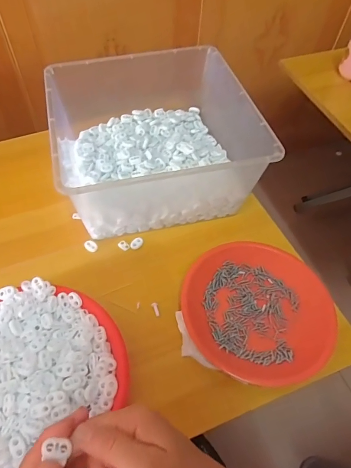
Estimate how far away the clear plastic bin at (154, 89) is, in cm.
57.1
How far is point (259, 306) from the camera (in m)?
0.446
